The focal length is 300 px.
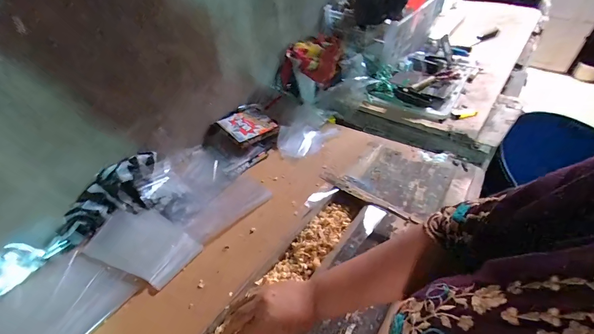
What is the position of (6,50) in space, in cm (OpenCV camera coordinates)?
(-45.7, -18.3, 46.8)

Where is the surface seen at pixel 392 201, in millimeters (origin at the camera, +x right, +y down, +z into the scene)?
(207, 74, 647)

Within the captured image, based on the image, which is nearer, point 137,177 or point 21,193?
point 21,193

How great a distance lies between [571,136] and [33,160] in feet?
4.555

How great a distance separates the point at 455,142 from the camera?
0.816m

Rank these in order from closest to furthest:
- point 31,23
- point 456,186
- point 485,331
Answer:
point 485,331 < point 31,23 < point 456,186

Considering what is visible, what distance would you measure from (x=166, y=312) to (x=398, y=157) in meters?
0.608

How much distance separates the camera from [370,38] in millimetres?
1034

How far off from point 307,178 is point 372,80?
45.2 centimetres

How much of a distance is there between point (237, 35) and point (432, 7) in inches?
29.28

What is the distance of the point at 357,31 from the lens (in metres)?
1.024

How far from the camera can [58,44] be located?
0.512m

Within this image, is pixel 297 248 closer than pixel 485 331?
No

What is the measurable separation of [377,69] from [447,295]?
899mm

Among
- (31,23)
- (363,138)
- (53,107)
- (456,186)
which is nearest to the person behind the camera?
(31,23)

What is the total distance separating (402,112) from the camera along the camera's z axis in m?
0.909

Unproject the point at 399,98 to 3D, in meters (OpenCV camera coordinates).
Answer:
(0.324, -0.216, 0.939)

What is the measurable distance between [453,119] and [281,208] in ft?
1.869

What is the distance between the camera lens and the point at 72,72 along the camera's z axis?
551mm

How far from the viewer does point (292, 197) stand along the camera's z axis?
729mm

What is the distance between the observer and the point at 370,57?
3.594 feet

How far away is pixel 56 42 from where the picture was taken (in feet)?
1.676

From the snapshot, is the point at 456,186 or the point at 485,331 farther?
the point at 456,186
